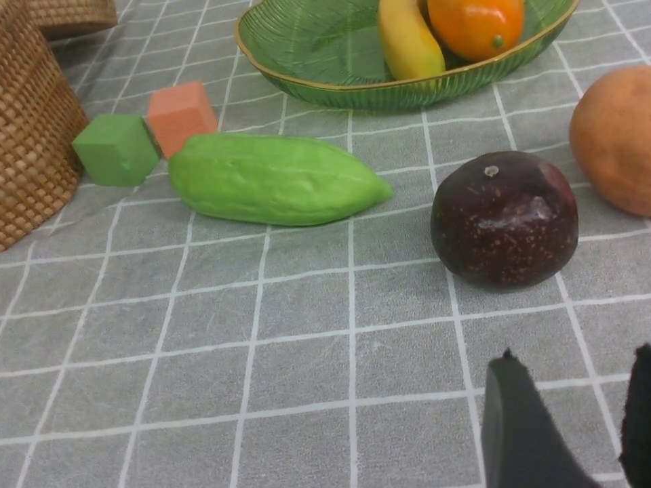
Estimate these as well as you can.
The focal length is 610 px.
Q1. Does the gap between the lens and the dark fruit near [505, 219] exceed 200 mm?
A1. Yep

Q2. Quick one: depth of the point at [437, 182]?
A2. 34.8 cm

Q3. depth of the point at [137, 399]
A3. 28.3 cm

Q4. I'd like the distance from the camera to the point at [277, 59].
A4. 48.0 cm

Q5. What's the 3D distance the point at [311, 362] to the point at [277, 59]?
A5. 28.5 cm

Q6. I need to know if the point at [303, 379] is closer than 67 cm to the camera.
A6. Yep

